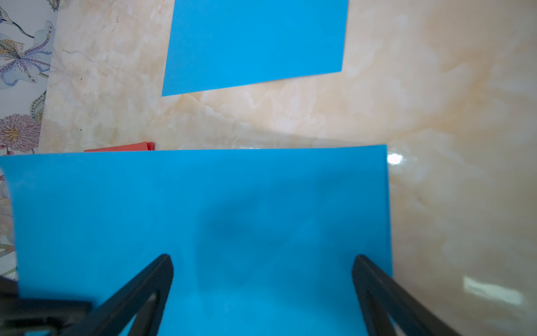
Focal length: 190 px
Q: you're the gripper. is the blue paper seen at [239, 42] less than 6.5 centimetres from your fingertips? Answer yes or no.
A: No
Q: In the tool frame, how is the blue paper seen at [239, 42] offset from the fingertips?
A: Left 2.1 centimetres / up 10.2 centimetres / forward 12.0 centimetres
